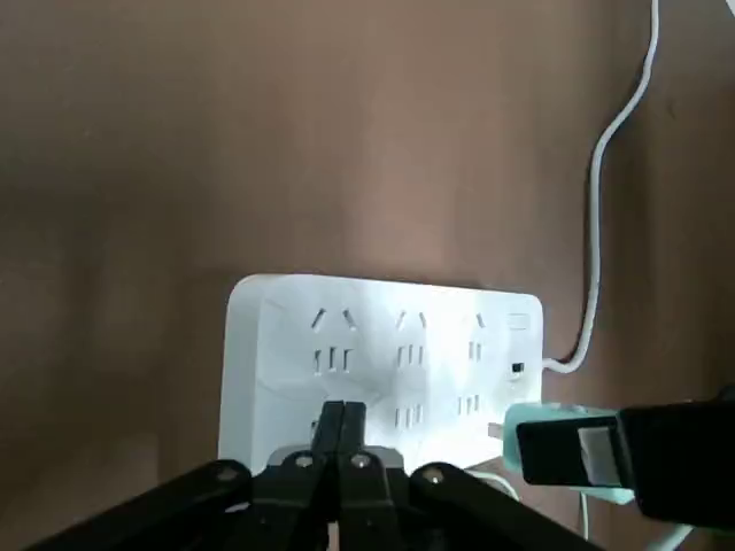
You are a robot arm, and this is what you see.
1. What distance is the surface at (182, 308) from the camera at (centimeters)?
around 15.4 cm
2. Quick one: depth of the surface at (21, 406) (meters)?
around 0.124 m
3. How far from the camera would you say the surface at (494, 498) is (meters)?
around 0.094 m
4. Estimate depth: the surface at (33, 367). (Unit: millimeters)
around 126 mm
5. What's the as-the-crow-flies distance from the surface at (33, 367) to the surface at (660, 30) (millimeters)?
around 669 mm
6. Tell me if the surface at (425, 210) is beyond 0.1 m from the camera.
yes
